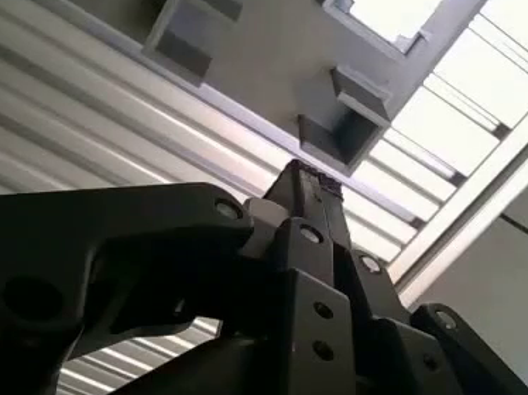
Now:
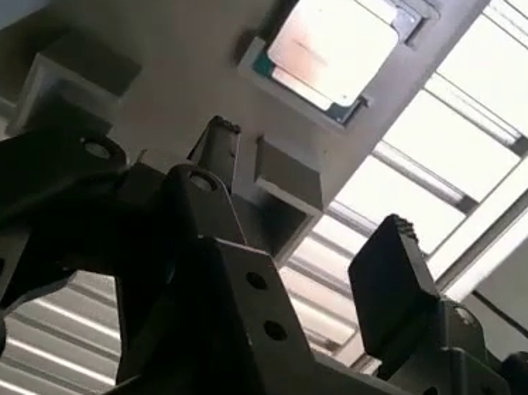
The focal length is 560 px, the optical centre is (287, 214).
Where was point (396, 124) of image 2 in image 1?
[444, 59]
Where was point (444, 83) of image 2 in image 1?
[485, 23]
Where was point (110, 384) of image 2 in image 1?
hidden
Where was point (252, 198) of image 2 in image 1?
[323, 122]
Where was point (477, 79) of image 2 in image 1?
[513, 19]
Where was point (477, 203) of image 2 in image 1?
[510, 130]
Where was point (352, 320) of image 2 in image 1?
[398, 240]
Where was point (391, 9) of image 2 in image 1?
out of view
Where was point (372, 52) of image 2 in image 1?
out of view
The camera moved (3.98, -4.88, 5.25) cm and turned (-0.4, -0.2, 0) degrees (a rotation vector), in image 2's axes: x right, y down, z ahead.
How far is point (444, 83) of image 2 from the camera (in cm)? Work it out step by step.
Same point in image 1: (485, 23)
Lens distortion: small
With the camera's turn undone = (485, 23) rotated by (0.4, 0.2, 0) degrees = (488, 18)
Shift in y = 18 - 83 = -65 px
Pixels from centre = 18 - 214 = -196 px
Depth = (focal length * move down - pixels from centre * move ahead) / shift = (560 * (-4.88) - (-196) * 5.25) / (-65) = (-2732.8 - (-1029)) / (-65) = -1703.8 / (-65) = 26.2 cm
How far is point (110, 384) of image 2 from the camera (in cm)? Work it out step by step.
Same point in image 1: hidden, so can't triangulate
Depth by eye ≈ 35.5 cm
